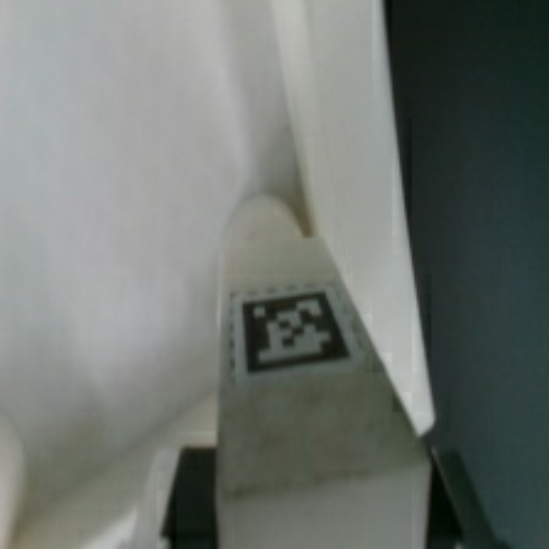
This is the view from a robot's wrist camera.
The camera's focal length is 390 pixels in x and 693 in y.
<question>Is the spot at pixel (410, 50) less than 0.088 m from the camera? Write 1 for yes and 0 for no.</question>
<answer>0</answer>
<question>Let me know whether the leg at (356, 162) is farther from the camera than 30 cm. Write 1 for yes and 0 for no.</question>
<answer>0</answer>
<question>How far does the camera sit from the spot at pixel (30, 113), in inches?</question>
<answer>5.0 in, roughly.</answer>
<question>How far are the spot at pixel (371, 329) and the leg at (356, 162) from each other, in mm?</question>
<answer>Just about 33 mm.</answer>
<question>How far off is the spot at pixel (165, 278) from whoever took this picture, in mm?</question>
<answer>144 mm or so.</answer>
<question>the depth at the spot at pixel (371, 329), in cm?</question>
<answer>Looks like 13.1 cm.</answer>
